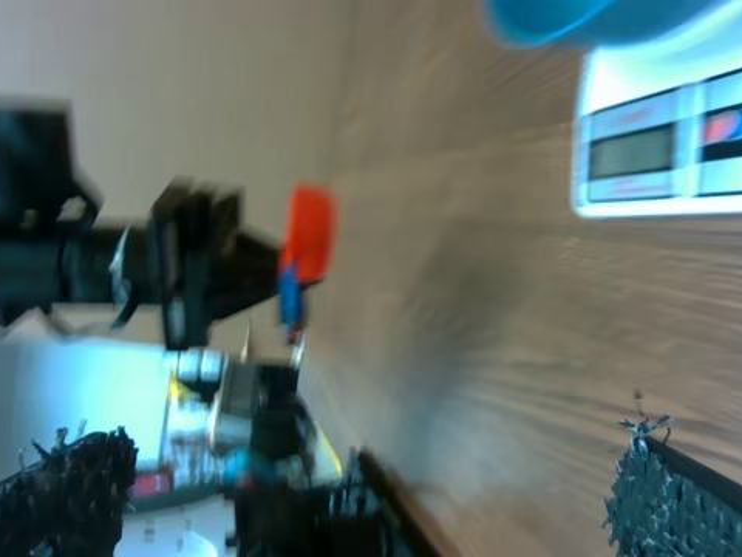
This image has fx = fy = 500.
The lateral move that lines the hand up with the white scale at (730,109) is 15.7 cm to the right.
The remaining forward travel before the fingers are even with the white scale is 16.5 cm.
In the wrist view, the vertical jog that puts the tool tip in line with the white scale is 4.6 cm up.
